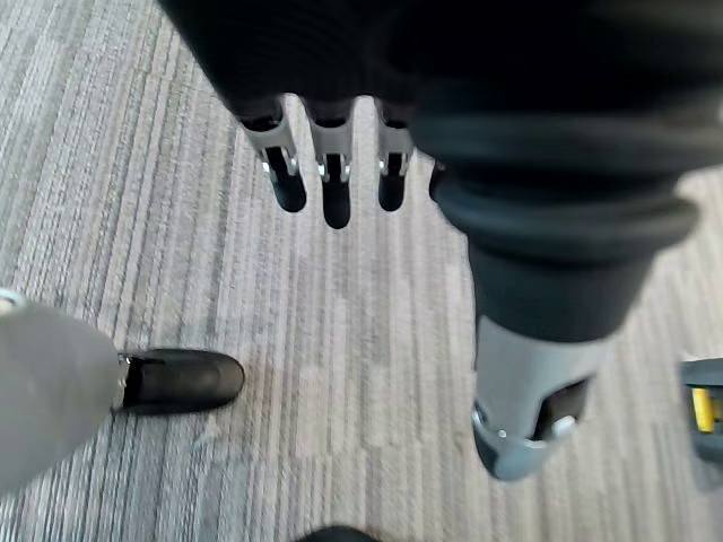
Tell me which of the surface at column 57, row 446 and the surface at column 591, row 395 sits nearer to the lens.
The surface at column 57, row 446
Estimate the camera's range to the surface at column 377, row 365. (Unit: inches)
Approximately 18.5 in
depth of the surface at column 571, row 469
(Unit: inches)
Approximately 24.2 in
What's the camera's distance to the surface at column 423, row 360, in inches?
Approximately 19.9 in
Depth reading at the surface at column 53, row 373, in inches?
Approximately 6.6 in
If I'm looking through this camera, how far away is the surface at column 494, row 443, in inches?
Approximately 3.1 in
